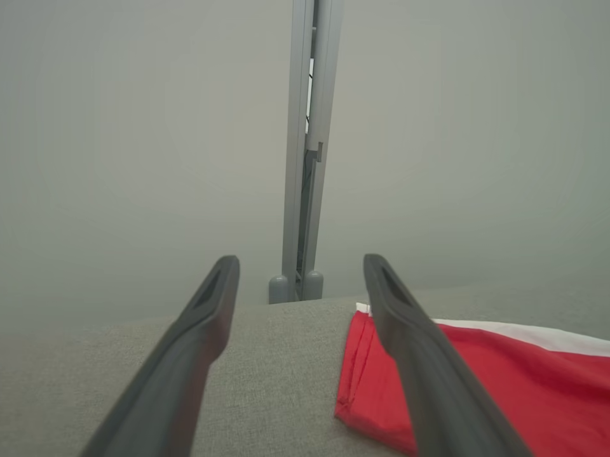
Looking through the camera, the grey metal post at <295, 158> is about 563 millimetres away.
The spot at pixel <544, 273> sits 805 millimetres from the camera.
In the real scene, the garment at <536, 386> and the grey metal post at <295, 158> are separated by 460 millimetres, point to point.
The camera depth at the spot at pixel <0, 214> is 482 millimetres.
The estimated depth of the garment at <536, 386> from the camera is 224 millimetres.
The camera's distance to the spot at pixel <300, 97> comes out to 526 millimetres.
The segment joining the spot at pixel <356, 339> and the spot at pixel <427, 128> has a length of 465 millimetres.
The Euclidean distance from the spot at pixel <544, 273> to the spot at pixel <7, 171> measures 1162 millimetres.
